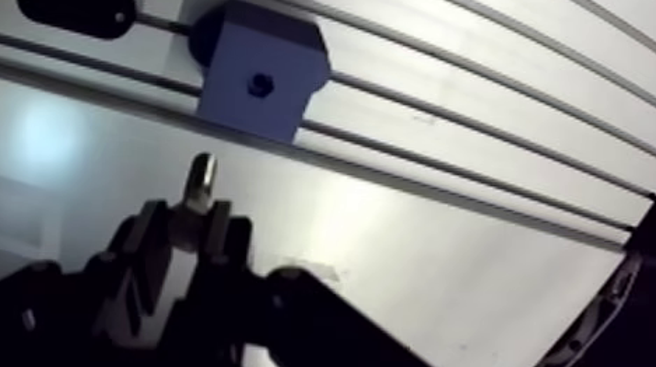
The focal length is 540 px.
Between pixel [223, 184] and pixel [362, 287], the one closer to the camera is pixel [223, 184].
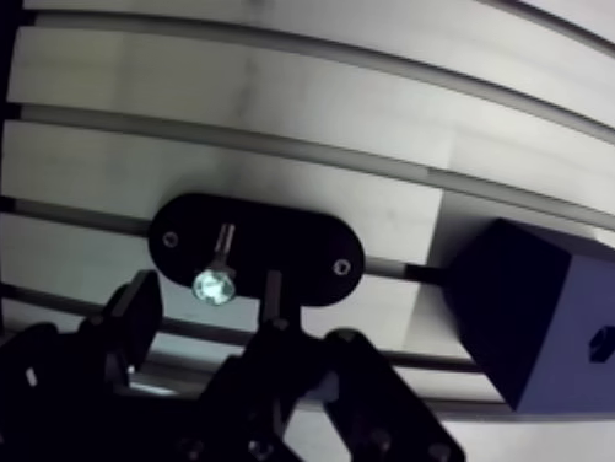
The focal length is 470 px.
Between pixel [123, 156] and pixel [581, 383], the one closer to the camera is pixel [581, 383].
